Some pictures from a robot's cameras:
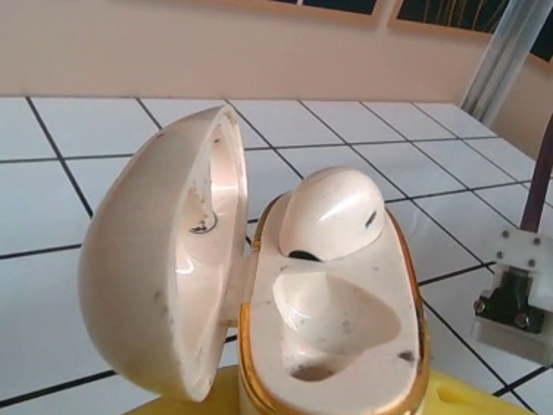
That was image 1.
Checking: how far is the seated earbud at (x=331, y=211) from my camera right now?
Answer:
8.1 centimeters
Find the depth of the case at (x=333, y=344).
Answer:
7.1 centimeters
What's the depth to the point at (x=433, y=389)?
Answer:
7.7 centimeters
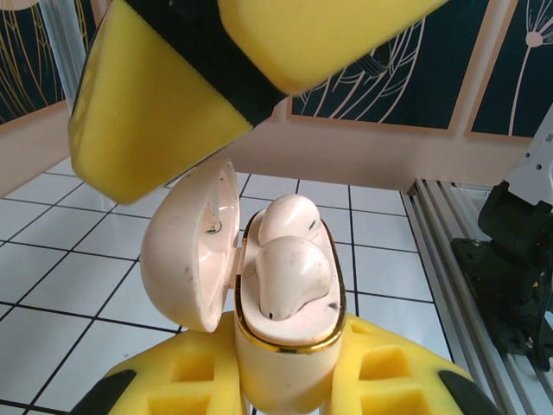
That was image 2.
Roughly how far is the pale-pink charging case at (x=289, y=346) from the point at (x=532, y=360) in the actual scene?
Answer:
44.2 centimeters
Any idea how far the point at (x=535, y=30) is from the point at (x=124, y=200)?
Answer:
73.3 centimeters
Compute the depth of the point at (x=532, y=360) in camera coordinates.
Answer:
37.0 centimeters
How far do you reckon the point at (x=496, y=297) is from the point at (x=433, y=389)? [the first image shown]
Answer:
17.8 centimeters
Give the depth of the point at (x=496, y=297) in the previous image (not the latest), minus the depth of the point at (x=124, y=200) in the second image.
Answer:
16.0 centimeters
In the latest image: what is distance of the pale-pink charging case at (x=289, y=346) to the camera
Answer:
5.8 centimeters
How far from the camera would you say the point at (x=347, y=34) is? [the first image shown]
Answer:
66.5 centimeters
